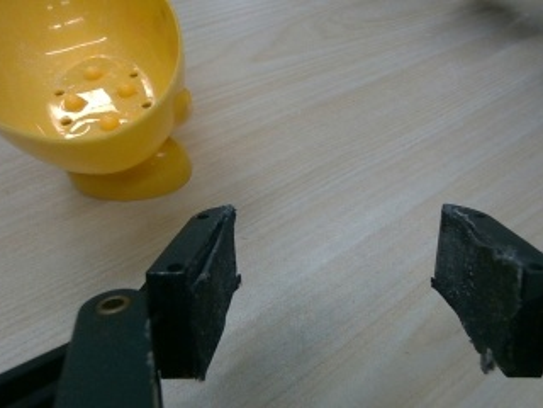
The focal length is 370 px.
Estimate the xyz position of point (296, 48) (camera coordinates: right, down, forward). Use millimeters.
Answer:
(17, -102, 241)

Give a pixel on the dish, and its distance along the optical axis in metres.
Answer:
[75,94], 0.147 metres

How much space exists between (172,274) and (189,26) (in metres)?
0.23

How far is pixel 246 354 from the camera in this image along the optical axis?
0.13 metres

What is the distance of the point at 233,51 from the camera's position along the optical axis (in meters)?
0.24

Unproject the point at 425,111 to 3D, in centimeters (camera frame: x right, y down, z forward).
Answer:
(9.0, -5.4, 20.6)

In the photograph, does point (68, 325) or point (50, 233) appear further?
point (50, 233)

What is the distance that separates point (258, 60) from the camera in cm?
23.1

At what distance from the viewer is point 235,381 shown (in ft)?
0.40

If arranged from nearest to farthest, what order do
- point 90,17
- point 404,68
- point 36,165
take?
point 90,17 → point 36,165 → point 404,68

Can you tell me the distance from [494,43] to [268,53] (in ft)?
0.56

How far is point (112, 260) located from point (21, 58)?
0.263ft

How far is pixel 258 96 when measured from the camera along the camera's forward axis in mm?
209

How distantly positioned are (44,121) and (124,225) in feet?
0.15

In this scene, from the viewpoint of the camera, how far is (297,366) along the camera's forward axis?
12.3 cm

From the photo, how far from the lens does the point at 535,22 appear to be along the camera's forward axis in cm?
27.9

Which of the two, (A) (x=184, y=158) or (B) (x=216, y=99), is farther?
(B) (x=216, y=99)

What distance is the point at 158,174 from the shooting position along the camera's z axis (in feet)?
0.51
